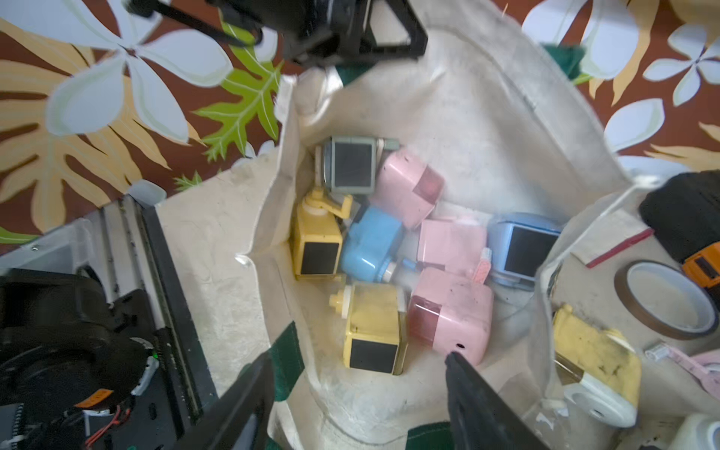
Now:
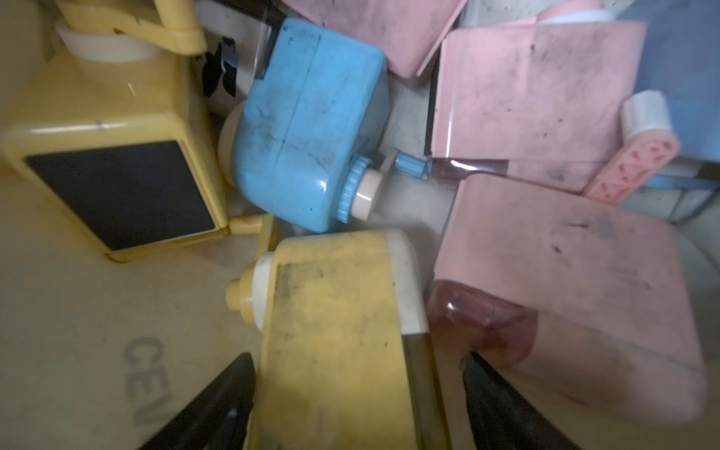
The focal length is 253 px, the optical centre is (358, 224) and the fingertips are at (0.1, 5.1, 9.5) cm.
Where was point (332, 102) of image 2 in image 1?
[382, 235]
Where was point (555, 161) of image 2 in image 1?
[461, 267]
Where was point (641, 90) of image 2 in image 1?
[485, 247]
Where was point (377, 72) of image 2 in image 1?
[399, 227]
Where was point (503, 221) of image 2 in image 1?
[435, 281]
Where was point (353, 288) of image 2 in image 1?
[382, 296]
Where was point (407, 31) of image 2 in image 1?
[410, 217]
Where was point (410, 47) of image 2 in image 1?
[411, 221]
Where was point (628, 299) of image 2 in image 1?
[470, 304]
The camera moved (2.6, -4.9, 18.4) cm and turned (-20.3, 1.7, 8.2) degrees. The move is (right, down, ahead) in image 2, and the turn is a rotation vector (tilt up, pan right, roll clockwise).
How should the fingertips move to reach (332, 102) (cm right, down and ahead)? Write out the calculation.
Match in image 1: (382, 235)
Lens distortion: small
With the camera's turn undone = (382, 235) rotated by (20.3, -1.7, -8.2) degrees = (370, 140)
Disparity in x = 370 − 332 = 38 px
Pixels from centre = 370 − 358 = 12 px
Depth = (focal length × move right − pixels from centre × move ahead) ÷ disparity = (253 × 2.6 − 12 × 18.4) ÷ 38 = (657.8 − 220.8) ÷ 38 = 437 ÷ 38 = 11.5 cm
Right of the camera ≈ -1.2 cm
Down from the camera ≈ -5.2 cm
Offset = (right, down, depth) − fingertips = (-1.2, -5.2, 11.5) − (0.1, 5.1, 9.5) = (-1.3, -10.3, 2.0) cm
Between the fingers? no
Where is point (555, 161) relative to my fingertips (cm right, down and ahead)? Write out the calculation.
Match in image 1: (461, 267)
Lens distortion: small
With the camera's turn undone = (461, 267) rotated by (20.3, -1.7, -8.2) degrees = (452, 162)
Disparity in x = 452 − 555 = -103 px
Pixels from centre = 452 − 358 = 94 px
Depth = (focal length × move right − pixels from centre × move ahead) ÷ disparity = (253 × 2.6 − 94 × 18.4) ÷ (-103) = (657.8 − 1729.6) ÷ (-103) = -1071.8 ÷ (-103) = 10.4 cm
Right of the camera ≈ 8.1 cm
Down from the camera ≈ -2.4 cm
Offset = (right, down, depth) − fingertips = (8.1, -2.4, 10.4) − (0.1, 5.1, 9.5) = (8.0, -7.5, 0.9) cm
Between the fingers? no
